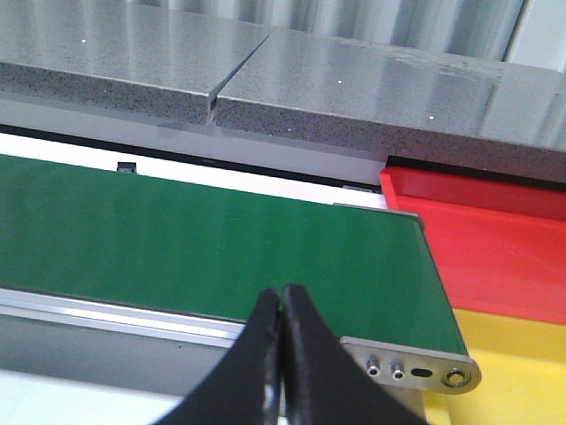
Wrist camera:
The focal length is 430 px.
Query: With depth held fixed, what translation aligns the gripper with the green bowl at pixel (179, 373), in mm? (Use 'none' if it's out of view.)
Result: none
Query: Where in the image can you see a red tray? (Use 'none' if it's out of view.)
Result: (495, 239)
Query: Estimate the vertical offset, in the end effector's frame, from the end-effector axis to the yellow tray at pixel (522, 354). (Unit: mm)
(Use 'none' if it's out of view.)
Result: down 158 mm
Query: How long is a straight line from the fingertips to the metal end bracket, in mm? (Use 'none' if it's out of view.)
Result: 159 mm
